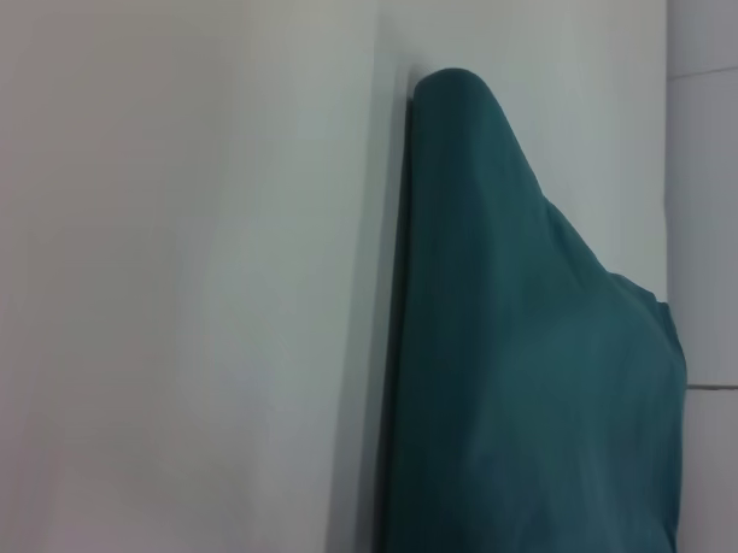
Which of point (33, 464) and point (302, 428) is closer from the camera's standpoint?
point (33, 464)

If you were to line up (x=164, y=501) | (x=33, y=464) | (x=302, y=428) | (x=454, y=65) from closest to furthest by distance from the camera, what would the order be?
(x=33, y=464) < (x=164, y=501) < (x=302, y=428) < (x=454, y=65)

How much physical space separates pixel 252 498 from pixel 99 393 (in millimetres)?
51

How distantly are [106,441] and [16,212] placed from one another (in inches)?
1.66

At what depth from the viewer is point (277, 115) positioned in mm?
180

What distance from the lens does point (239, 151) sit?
0.166 m

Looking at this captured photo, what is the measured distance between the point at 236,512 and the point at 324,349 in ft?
0.164

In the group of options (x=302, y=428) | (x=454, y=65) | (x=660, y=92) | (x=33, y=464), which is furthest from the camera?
(x=660, y=92)

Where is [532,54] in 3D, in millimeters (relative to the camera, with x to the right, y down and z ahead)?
(86, -117, 389)

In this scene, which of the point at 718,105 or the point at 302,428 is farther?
the point at 718,105

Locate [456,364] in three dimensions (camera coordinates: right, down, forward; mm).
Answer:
(26, 26, 215)

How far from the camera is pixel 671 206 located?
2.932 feet

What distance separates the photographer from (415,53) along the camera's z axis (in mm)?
256

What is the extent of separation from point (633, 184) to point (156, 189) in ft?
1.972

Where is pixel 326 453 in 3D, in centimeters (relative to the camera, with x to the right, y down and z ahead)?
(-1.1, 4.6, 19.2)

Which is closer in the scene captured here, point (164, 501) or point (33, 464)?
point (33, 464)

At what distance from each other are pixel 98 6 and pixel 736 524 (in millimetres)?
833

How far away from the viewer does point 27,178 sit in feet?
0.390

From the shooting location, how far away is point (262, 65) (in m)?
0.175

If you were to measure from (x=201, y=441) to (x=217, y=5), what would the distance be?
0.309 ft

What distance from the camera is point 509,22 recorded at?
1.172ft

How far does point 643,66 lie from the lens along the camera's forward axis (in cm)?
74.7

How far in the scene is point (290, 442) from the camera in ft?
0.583
